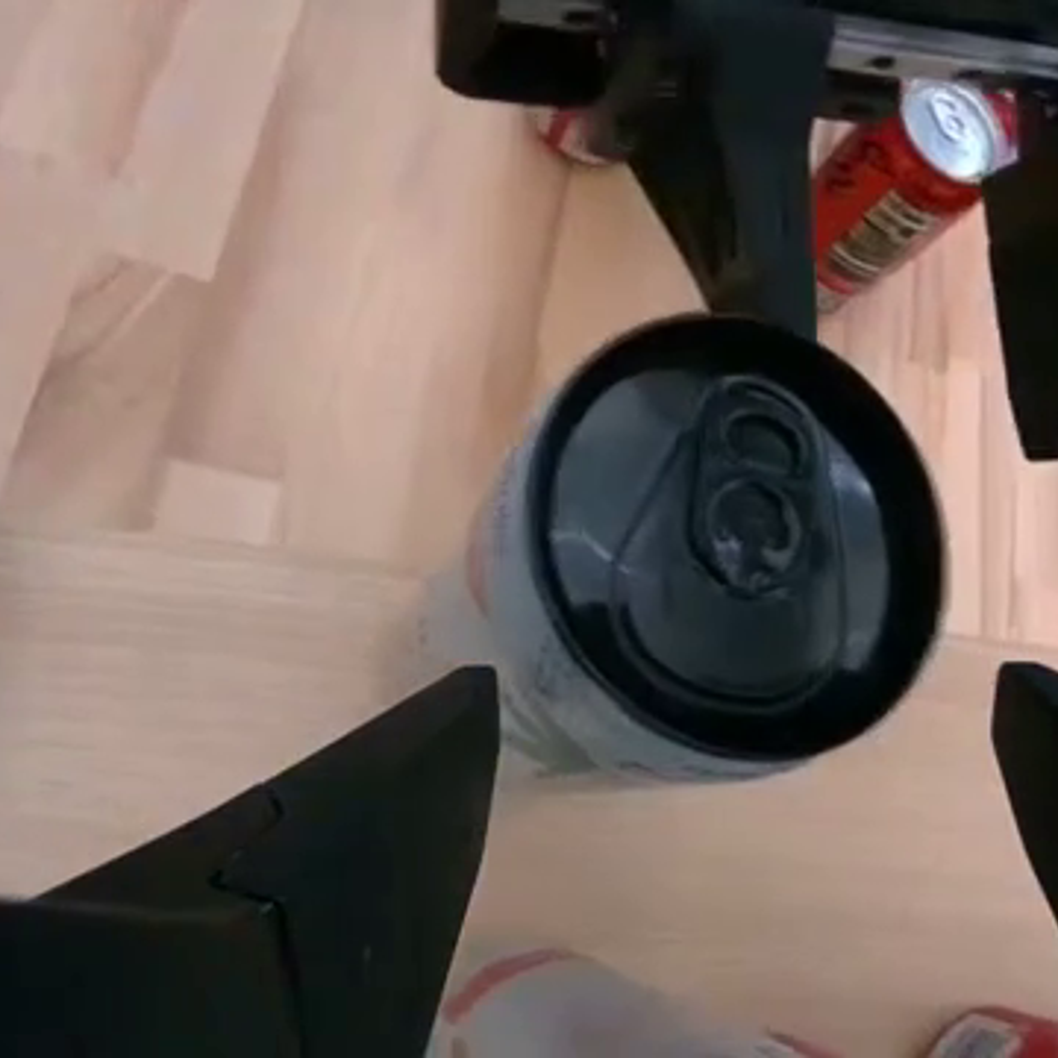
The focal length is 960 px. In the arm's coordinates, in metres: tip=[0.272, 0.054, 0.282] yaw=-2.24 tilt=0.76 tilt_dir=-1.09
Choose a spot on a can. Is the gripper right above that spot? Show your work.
Can: pixel (692, 592)
Spot straight below the gripper: (698, 717)
Offset right in the image ≈ -0.001 m
Offset up in the image ≈ 0.017 m
Image right, in the arm's axes = (cos(yaw), sin(yaw)) = (cos(-2.24), sin(-2.24)) = (-0.620, -0.784)
Image up, in the arm's axes = (-sin(yaw), cos(yaw)) = (0.784, -0.620)
Move = offset right × image right + offset up × image up = -0.001 × (-0.620, -0.784) + 0.017 × (0.784, -0.620) = (0.014, -0.010) m
New position = tip + move = (0.272, 0.054) + (0.014, -0.010) = (0.286, 0.044) m
Length of the move = √(0.014² + (-0.010)²) = 0.017 m
Lined up (within 0.02 m)? 0.017 < 0.02, so yes
